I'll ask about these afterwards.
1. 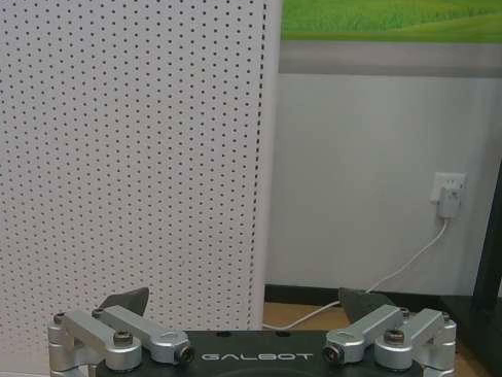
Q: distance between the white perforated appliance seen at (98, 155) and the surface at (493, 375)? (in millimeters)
The distance from the white perforated appliance seen at (98, 155) to the surface at (493, 375) is 1029 millimeters.
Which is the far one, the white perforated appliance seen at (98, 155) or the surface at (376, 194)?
Measured from the camera, the farther of the white perforated appliance seen at (98, 155) and the surface at (376, 194) is the surface at (376, 194).
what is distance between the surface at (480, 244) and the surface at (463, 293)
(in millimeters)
The surface at (480, 244) and the surface at (463, 293) are 162 millimeters apart.
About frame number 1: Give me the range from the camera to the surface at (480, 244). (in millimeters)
As far as I can tell, the surface at (480, 244) is 1219 millimeters from the camera.
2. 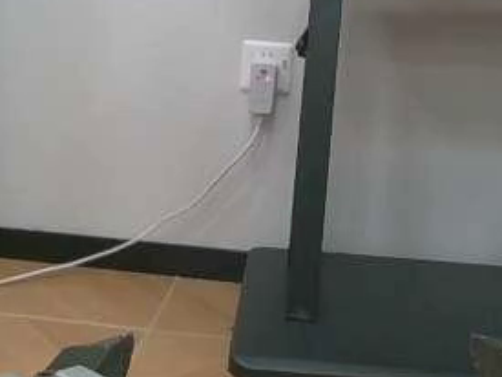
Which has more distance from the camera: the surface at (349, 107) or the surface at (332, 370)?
Of the pair the surface at (332, 370) and the surface at (349, 107), the one farther out is the surface at (349, 107).
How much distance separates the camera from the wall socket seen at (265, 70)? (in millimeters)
The estimated depth of the wall socket seen at (265, 70) from the camera is 1209 millimeters.
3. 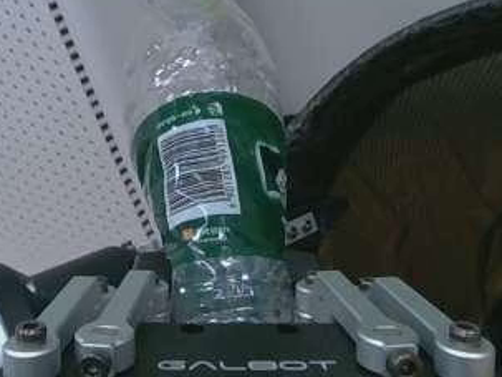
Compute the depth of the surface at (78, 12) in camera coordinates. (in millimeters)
In this image, the depth of the surface at (78, 12) is roughly 619 millimeters.
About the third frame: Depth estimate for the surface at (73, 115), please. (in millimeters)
The picture puts the surface at (73, 115) at a depth of 686 millimeters.
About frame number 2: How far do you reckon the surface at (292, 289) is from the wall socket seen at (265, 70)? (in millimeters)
The actual distance between the surface at (292, 289) and the wall socket seen at (265, 70) is close to 420 millimeters.
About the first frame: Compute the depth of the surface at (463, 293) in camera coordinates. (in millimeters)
The distance between the lens and the surface at (463, 293) is 1254 millimeters.
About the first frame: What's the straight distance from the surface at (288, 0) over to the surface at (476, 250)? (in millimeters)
Taking depth into account, the surface at (288, 0) and the surface at (476, 250) are 889 millimeters apart.
